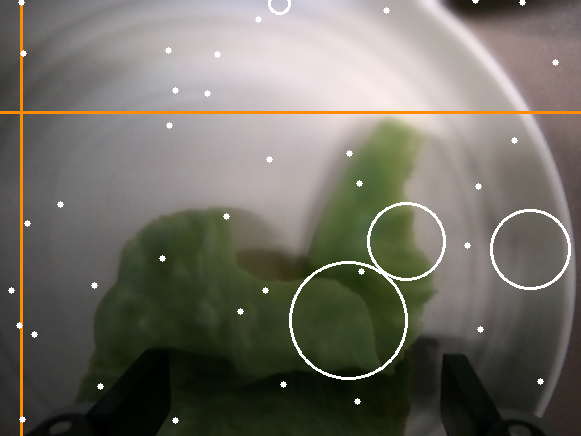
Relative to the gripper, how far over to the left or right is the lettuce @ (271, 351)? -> Left 0.7 centimeters.
